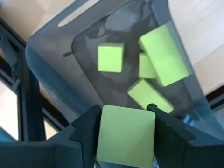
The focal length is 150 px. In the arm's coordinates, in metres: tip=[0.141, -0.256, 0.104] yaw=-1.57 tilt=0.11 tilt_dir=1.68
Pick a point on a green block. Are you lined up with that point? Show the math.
Green block: at (126, 133)
Going straight down, the gripper lands at: (120, 111)
Offset right in the picture ≈ 0.004 m
Offset up in the picture ≈ 0.005 m (measured parallel to the ground, though from here the point appears below the landing spot)
Picture right, in the arm's axes = (cos(yaw), sin(yaw)) = (cos(-1.57), sin(-1.57)) = (0.001, -1.000)
Picture up, in the arm's axes = (-sin(yaw), cos(yaw)) = (1.000, 0.001)
Move = offset right × picture right + offset up × picture up = 0.004 × (0.001, -1.000) + 0.005 × (1.000, 0.001) = (0.005, -0.004) m
New position = tip + move = (0.141, -0.256) + (0.005, -0.004) = (0.146, -0.260) m
Length of the move = √(0.005² + (-0.004)²) = 0.006 m
Lined up (within 0.02 m)? 0.006 < 0.02, so yes
